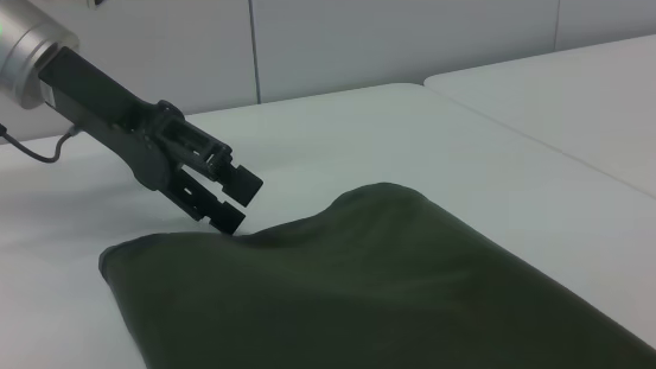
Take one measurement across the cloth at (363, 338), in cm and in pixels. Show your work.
Real size ~ 26.7 cm
Opposite edges: (134, 338), (638, 338)
Size in the image = 638 - 134 = 504 px
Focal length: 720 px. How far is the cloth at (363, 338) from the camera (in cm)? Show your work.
Distance = focal length * real size / size in the image = 720 * 26.7 / 504 = 38.1 cm
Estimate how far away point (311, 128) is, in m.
0.70
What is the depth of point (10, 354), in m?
0.40
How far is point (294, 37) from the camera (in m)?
0.77
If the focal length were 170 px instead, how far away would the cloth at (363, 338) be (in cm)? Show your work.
Distance = focal length * real size / size in the image = 170 * 26.7 / 504 = 9.0 cm
